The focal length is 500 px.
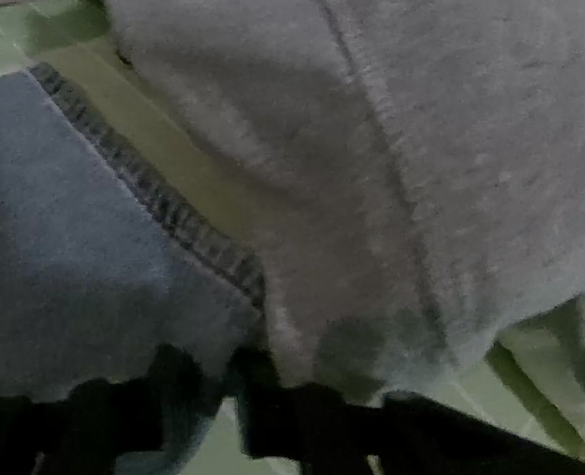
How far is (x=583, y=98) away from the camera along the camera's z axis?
0.376ft

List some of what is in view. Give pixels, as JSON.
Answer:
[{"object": "grey sweatshirt", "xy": [470, 106]}]

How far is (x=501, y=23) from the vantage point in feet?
0.403

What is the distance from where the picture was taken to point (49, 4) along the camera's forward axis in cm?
32.0

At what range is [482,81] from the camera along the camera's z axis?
122 millimetres

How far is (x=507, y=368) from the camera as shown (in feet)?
0.651

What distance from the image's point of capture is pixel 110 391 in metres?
0.087

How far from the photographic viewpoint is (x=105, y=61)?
0.918ft

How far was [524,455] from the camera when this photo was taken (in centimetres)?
6.9
